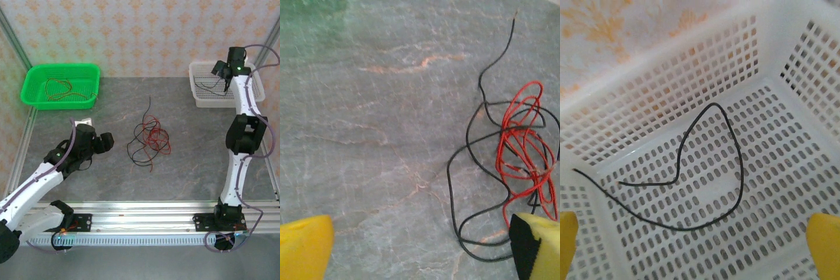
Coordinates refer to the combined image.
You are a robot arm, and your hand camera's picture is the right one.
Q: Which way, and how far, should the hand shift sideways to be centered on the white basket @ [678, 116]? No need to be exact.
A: Looks like 2 centimeters left.
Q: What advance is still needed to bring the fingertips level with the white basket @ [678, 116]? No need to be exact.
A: 21 centimeters forward.
